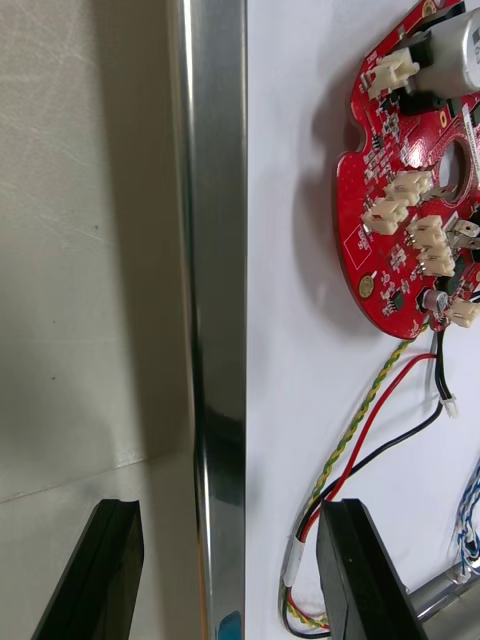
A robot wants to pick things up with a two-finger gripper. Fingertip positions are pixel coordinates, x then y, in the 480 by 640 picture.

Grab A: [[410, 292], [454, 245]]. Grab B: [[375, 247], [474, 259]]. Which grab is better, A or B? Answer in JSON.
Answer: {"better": "A", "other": "slips"}

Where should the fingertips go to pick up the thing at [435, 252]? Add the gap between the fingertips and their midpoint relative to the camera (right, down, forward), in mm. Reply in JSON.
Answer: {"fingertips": [[401, 281], [451, 215]], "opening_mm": 28, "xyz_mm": [57, -21, 114]}

